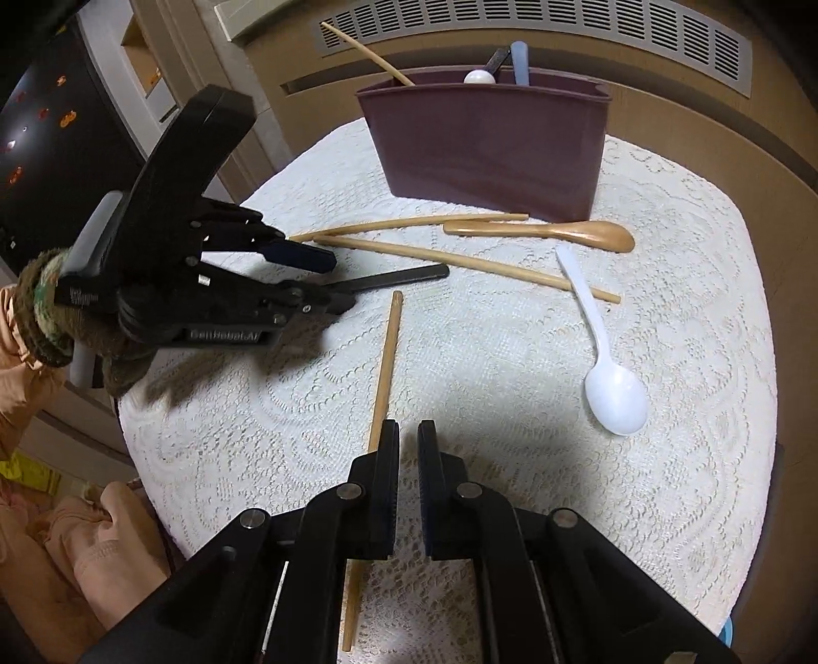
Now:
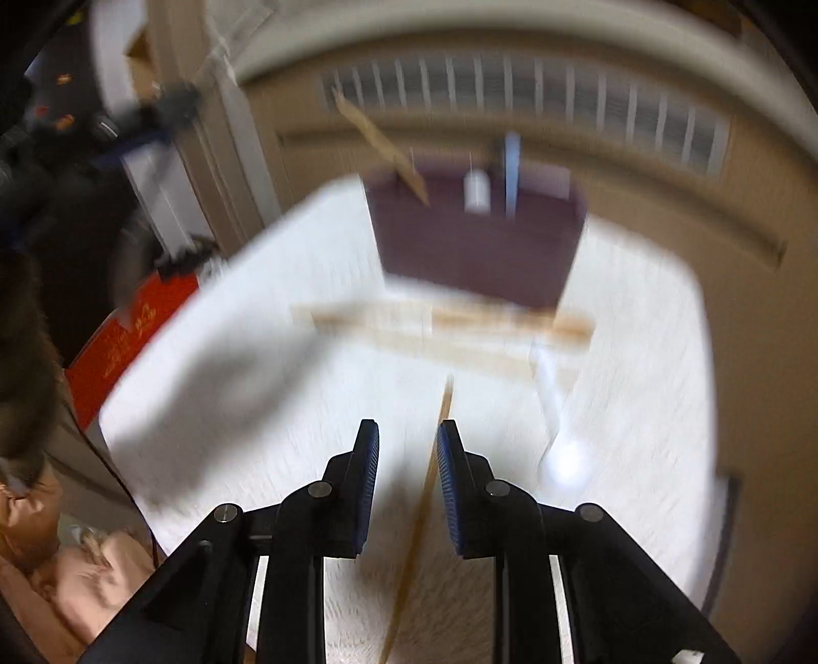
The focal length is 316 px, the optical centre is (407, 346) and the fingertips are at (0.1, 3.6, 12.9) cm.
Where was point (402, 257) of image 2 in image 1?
[407, 170]
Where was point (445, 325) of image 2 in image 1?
[459, 236]
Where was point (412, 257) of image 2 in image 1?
[418, 169]
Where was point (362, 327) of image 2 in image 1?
[365, 244]
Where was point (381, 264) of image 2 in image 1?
[388, 184]
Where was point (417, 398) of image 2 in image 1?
[437, 320]
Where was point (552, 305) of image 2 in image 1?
[582, 211]
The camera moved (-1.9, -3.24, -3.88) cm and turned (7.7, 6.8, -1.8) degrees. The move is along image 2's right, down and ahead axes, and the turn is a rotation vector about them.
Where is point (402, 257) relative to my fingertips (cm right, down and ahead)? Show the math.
Match in image 1: (407, 170)
Lens distortion: too large to triangulate
Depth ≈ 28.5 cm
Right of the camera ≈ -0.5 cm
Down from the camera ≈ -8.4 cm
From the fingertips = (right, down, depth) - fingertips = (-0.5, -8.4, 28.5) - (0.1, 3.6, 12.9) = (-0.6, -12.0, 15.6) cm
Between the fingers? no
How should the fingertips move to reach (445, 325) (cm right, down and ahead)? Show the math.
Match in image 1: (459, 236)
Lens distortion: too large to triangulate
Depth ≈ 27.1 cm
Right of the camera = (x - centre x) * depth / focal length = (445 - 407) * 27.1 / 316 = 3.3 cm
Down from the camera = (y - centre y) * depth / focal length = (325 - 346) * 27.1 / 316 = -1.8 cm
From the fingertips = (right, down, depth) - fingertips = (3.3, -1.8, 27.1) - (0.1, 3.6, 12.9) = (3.2, -5.4, 14.2) cm
Between the fingers? no
